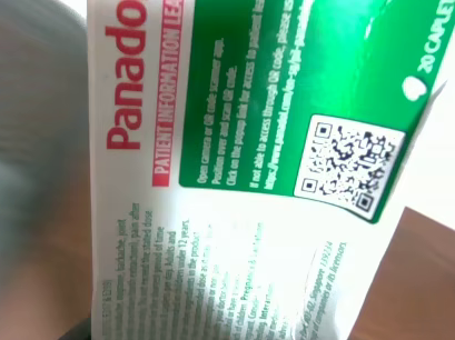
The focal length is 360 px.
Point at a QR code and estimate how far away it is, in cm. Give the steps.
Position in the image: (352, 151)
Edge pixels: (305, 149), (388, 176)
Apparent size = √((388 - 305)² + (176 - 149)²) = 87 px
Real size ≈ 1.4 cm
Distance from the camera = focal length × real size / apparent size = 360 × 1.4 / 87 = 5.8 cm
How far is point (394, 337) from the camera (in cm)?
67.3
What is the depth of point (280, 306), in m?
0.07
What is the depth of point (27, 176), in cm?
46.5
